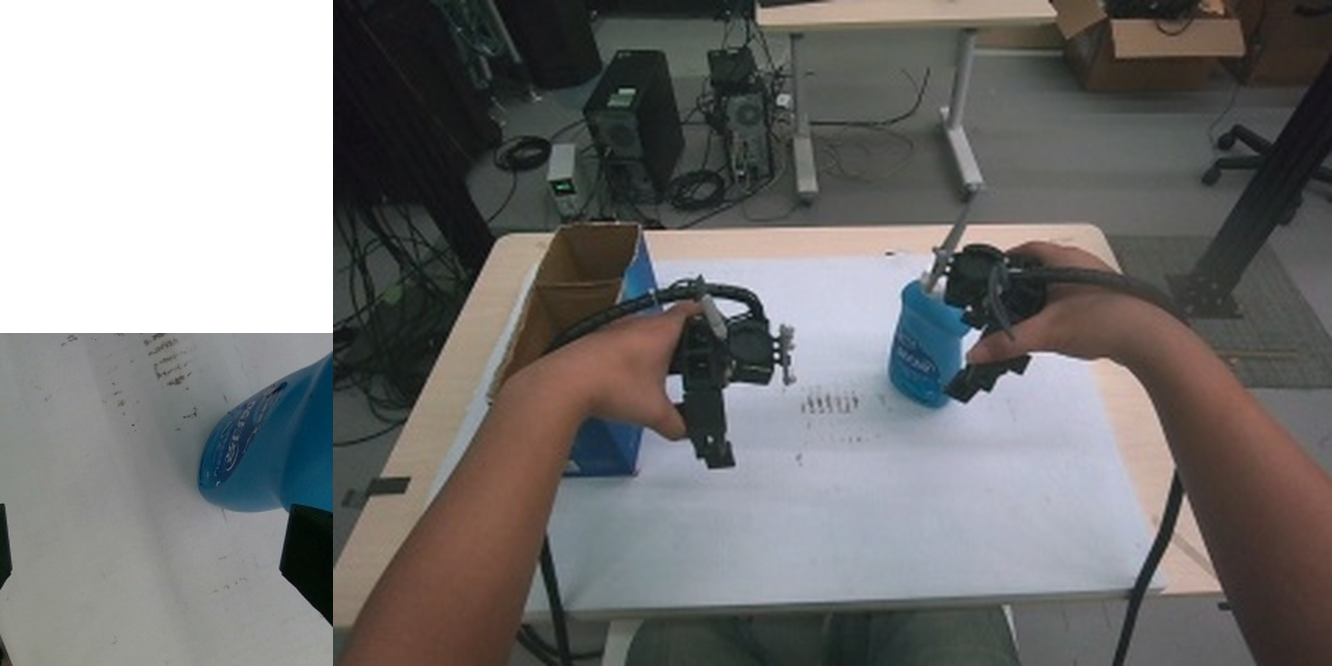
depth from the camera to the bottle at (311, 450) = 0.134 m
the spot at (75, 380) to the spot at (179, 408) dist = 0.099 m
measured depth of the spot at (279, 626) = 0.306 m
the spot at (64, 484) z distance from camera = 0.269 m
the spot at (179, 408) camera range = 0.282 m
